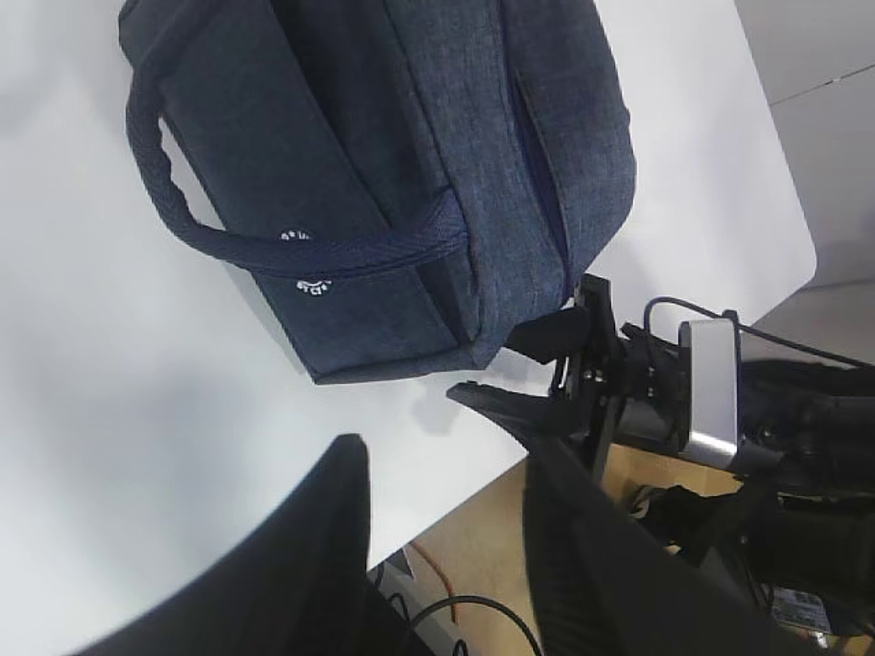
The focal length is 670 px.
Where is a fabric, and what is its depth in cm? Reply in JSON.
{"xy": [414, 164], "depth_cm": 23.8}
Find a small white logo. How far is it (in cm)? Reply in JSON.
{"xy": [315, 290], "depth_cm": 31.7}
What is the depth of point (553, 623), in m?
0.099
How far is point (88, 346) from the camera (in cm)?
31.7
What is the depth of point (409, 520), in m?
0.411
